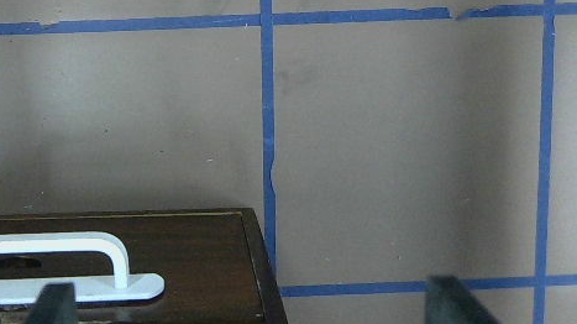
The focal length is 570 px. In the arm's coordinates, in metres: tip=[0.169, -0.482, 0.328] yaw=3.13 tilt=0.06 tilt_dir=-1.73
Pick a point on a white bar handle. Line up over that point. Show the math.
White bar handle: at (104, 243)
Spot straight below the gripper: (218, 135)
Offset right in the picture ≈ -0.073 m
Offset up in the picture ≈ -0.045 m
Picture right, in the arm's axes = (cos(yaw), sin(yaw)) = (cos(3.13), sin(3.13)) = (-1.000, 0.012)
Picture up, in the arm's axes = (-sin(yaw), cos(yaw)) = (-0.012, -1.000)
Move = offset right × picture right + offset up × picture up = -0.073 × (-1.000, 0.012) + (-0.045) × (-0.012, -1.000) = (0.074, 0.044) m
Goal = tip + move = (0.169, -0.482) + (0.074, 0.044) = (0.243, -0.438) m
Length of the move = √(0.074² + 0.044²) = 0.086 m
Already lined up (within 0.02 m)? 0.086 ≥ 0.02, so no
